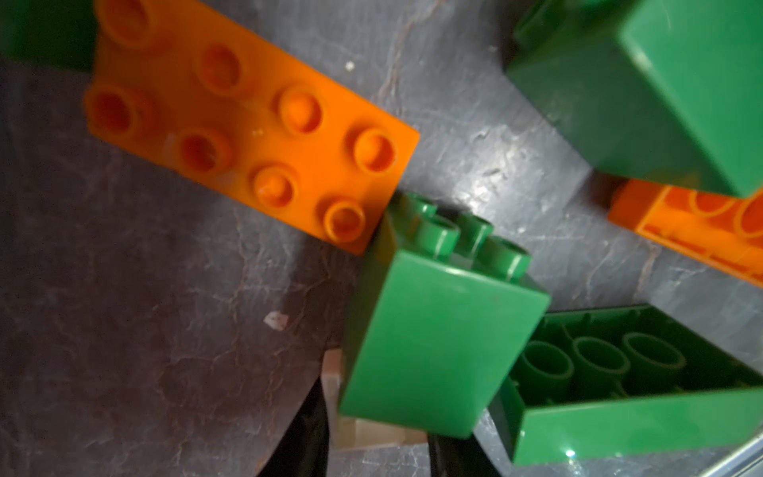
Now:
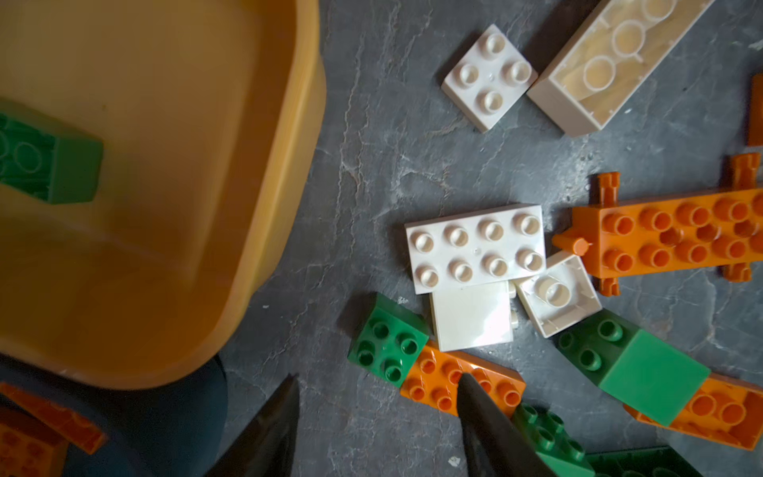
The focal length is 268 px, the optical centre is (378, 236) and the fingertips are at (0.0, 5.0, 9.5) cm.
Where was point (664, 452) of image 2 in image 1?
[642, 313]
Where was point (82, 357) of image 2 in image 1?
out of view
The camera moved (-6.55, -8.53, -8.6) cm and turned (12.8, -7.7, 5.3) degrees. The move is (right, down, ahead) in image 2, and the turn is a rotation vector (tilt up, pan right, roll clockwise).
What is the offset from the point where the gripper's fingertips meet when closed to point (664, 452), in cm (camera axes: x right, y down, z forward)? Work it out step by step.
Match in image 1: (642, 313)
Lens distortion: small
With the camera's turn undone = (642, 313) rotated by (-12.8, 7.7, -5.3) degrees = (768, 369)
Parallax in x = 768 − 664 = 104 px
Pixels from centre = 768 − 378 = 390 px
Depth = (focal length × move right − pixels from centre × move ahead) / parallax = (268 × (-6.55) − 390 × (-8.6)) / 104 = (-1755.4 − (-3354)) / 104 = 1598.6 / 104 = 15.4 cm
Right of the camera ≈ 16.5 cm
Down from the camera ≈ 11.7 cm
Offset = (right, down, depth) − fingertips = (16.5, 11.7, 15.4) − (0.0, 5.0, 9.5) = (16.5, 6.7, 5.9) cm
Between the fingers? no
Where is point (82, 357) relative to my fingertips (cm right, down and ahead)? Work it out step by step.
Match in image 1: out of view, so can't triangulate
Depth by eye ≈ 9.5 cm
Right of the camera ≈ -10.6 cm
Down from the camera ≈ 4.0 cm
Offset = (right, down, depth) − fingertips = (-10.6, 4.0, 9.5) − (0.0, 5.0, 9.5) = (-10.6, -1.0, 0.0) cm
Between the fingers? no
